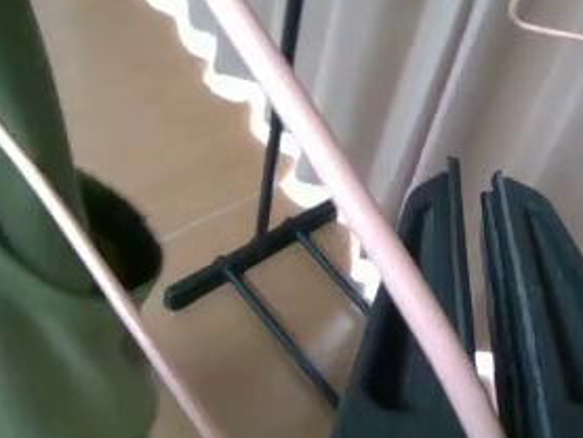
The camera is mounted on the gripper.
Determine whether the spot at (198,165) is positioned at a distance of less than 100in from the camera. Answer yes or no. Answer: yes
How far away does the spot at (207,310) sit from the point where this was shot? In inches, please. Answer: 48.9in
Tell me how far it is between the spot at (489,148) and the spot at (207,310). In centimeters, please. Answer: 58.2cm
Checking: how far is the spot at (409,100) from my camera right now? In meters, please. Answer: 0.995m
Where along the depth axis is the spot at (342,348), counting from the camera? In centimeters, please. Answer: 120.7cm
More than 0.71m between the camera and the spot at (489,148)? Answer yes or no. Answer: yes
